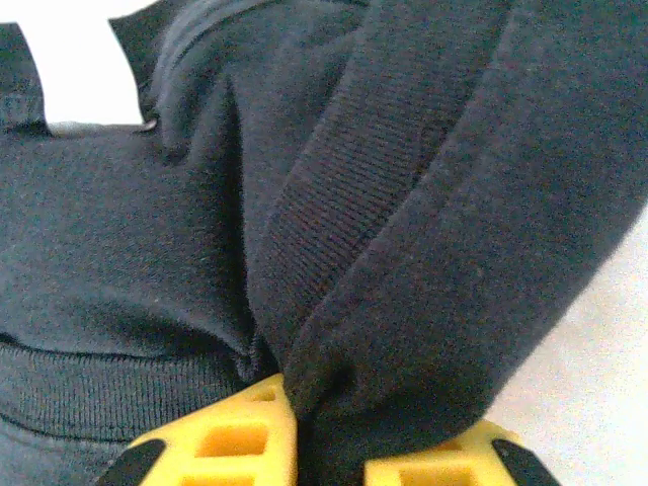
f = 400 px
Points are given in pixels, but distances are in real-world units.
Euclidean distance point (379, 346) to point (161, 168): 0.082 m
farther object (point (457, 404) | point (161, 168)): point (161, 168)
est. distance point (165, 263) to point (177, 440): 0.053 m
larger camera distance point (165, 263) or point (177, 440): point (165, 263)
